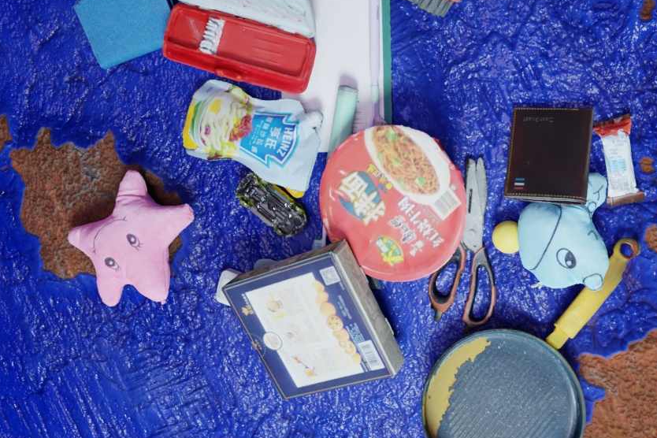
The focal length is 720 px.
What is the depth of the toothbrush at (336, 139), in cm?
92.9
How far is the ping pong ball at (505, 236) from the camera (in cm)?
88.9
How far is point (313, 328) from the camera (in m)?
0.902
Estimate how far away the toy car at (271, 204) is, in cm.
96.1
